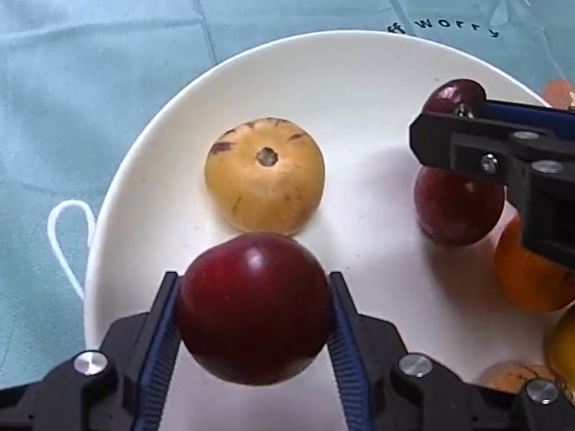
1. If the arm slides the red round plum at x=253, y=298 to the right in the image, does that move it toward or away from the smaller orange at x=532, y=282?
toward
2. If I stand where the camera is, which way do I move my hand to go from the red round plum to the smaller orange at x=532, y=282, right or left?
right
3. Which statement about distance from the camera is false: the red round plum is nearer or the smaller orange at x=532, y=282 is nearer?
the smaller orange is nearer
